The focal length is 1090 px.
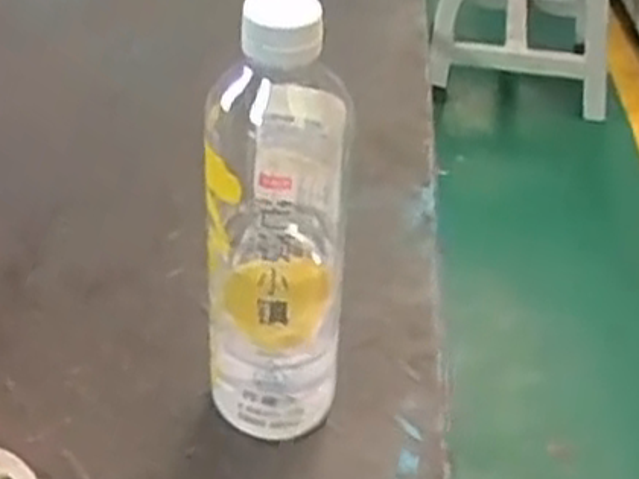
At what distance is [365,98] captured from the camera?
0.76 metres

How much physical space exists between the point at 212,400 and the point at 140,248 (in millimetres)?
135

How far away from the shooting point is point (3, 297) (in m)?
0.62

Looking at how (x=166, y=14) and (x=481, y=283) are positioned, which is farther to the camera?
(x=481, y=283)

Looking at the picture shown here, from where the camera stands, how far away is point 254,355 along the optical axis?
489 millimetres

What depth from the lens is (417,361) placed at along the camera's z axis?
1.891ft

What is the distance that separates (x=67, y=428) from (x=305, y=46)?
238 millimetres

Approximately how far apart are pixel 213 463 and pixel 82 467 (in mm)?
61

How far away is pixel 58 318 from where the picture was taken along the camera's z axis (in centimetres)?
60.8

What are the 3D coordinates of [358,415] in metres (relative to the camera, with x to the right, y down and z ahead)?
(0.019, 0.088, 0.546)

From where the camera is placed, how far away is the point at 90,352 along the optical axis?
58.7 cm

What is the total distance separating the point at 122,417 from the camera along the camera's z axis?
543 millimetres

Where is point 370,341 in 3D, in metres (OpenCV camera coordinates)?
(0.027, 0.054, 0.582)

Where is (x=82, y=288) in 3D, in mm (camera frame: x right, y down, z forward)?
(-137, 28, 628)

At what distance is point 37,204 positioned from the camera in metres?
0.68

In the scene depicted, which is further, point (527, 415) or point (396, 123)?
point (527, 415)

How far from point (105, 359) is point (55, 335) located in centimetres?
3.6

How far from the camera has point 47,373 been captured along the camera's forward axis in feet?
1.86

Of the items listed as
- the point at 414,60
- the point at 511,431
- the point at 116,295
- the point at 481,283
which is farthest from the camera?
the point at 481,283

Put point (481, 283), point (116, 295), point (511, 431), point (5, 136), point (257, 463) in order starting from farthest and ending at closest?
1. point (481, 283)
2. point (511, 431)
3. point (5, 136)
4. point (116, 295)
5. point (257, 463)

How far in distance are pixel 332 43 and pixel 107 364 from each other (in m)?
0.48

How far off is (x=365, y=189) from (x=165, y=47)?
33.3 centimetres

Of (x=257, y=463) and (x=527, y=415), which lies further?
(x=527, y=415)
